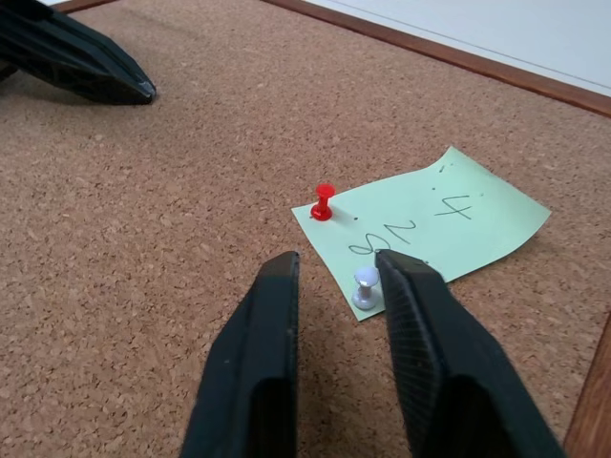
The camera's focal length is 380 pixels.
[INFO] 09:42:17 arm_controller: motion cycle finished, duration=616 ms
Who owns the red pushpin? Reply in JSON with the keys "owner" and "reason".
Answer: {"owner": null, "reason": "The photo can't show who owns the red pushpin."}
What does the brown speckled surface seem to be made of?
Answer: Cork
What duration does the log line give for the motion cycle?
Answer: 616 ms
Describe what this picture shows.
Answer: A pale green paper note with handwriting on it lies on a cork board with a red pushpin and a white pushpin, and dark gripper fingers are in the foreground.
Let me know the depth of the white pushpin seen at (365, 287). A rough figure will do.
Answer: 110 millimeters
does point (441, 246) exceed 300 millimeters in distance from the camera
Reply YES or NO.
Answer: NO
